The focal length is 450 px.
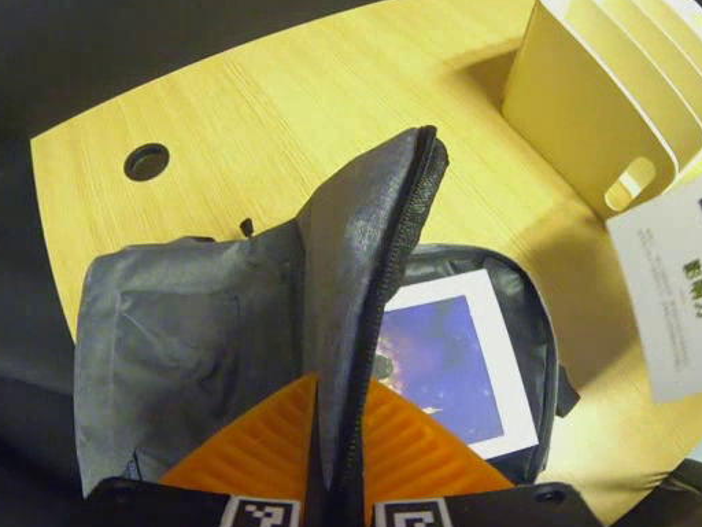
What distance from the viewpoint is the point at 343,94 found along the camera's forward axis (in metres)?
0.505

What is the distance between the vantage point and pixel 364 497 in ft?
0.275

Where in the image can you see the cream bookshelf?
[621,85]

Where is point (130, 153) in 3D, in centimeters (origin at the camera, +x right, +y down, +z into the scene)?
(-26.2, -14.3, 45.9)

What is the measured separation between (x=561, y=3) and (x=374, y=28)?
0.299m

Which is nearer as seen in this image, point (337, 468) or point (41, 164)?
point (337, 468)

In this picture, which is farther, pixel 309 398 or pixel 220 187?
pixel 220 187

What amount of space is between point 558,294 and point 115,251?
43.4cm

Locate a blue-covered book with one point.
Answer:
(451, 360)

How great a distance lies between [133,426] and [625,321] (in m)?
0.478

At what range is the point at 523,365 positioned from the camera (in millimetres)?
342

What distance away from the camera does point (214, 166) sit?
1.493 ft

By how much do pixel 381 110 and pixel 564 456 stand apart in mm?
475

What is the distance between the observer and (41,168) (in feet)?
1.468

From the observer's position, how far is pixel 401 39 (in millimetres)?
558

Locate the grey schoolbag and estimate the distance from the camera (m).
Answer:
[183, 346], 0.337 m

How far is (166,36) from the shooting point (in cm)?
44.4

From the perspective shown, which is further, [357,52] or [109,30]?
[357,52]

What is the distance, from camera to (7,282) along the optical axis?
55.1cm

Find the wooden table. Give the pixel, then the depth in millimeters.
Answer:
[279, 99], 498 millimeters

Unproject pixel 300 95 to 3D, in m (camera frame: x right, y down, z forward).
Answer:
(-0.061, -0.234, 0.502)
